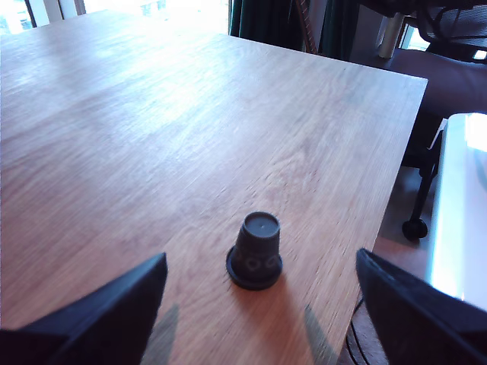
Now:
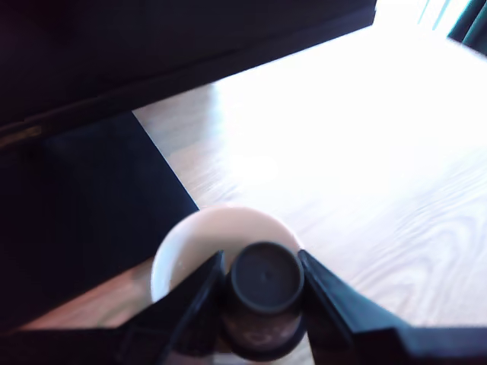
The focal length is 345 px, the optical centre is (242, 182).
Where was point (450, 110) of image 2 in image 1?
[152, 53]
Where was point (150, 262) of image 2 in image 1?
out of view
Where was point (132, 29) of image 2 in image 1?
out of view
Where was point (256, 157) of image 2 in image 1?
out of view
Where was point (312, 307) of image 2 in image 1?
on the gripper
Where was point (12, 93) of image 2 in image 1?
out of view
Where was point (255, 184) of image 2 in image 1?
out of view
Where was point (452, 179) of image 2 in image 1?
[138, 83]
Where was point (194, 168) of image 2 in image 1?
out of view
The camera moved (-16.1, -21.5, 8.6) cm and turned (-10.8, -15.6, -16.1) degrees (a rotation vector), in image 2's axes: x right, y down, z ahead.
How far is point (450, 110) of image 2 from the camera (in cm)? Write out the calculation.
Same point in image 1: (152, 53)
Lens distortion: small
Corrected for the turn = (152, 53) rotated by (10.8, 15.6, 16.1) degrees = (295, -32)
Disparity in x = 295 − 450 = -155 px
Pixels from centre = 295 − 242 = 53 px
Depth = (focal length × move right − pixels from centre × move ahead) ÷ disparity = (345 × (-16.1) − 53 × 8.6) ÷ (-155) = (-5554.5 − 455.8) ÷ (-155) = -6010.3 ÷ (-155) = 38.8 cm
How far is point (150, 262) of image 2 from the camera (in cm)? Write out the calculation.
Same point in image 1: out of view, so can't triangulate
Estimated depth ≈ 25.8 cm
